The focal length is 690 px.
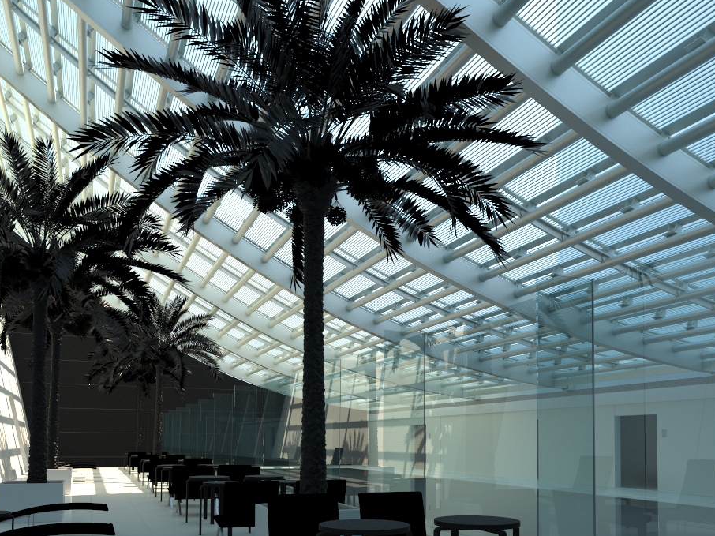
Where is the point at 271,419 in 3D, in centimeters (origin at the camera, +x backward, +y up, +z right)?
(-1273, -282, -164)

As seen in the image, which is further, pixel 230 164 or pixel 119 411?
pixel 119 411

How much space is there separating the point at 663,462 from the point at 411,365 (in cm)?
366

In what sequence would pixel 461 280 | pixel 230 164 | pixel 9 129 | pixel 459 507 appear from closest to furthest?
1. pixel 459 507
2. pixel 230 164
3. pixel 461 280
4. pixel 9 129

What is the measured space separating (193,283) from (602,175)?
1762 centimetres

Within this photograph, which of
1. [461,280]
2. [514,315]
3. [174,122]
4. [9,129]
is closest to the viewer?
[514,315]

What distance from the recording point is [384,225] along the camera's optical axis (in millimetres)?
10280

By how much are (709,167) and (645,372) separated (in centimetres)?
663

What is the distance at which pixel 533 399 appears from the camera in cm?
585

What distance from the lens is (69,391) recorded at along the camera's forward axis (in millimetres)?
34560

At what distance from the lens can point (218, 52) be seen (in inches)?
307

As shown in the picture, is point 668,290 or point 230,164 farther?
point 230,164

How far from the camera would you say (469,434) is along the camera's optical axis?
674 centimetres

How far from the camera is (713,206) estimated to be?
10029 mm

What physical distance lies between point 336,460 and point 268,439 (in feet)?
9.45

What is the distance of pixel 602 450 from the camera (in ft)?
16.3

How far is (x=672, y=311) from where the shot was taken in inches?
180

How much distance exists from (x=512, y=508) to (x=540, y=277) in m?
2.17

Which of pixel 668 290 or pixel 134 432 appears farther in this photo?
pixel 134 432

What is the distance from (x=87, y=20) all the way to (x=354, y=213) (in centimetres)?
602

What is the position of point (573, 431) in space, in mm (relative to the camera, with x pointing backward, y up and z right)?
(-5019, -1205, 1619)

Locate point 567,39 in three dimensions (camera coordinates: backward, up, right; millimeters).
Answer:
(-9442, 2810, 2655)

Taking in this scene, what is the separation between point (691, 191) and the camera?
9.93 m
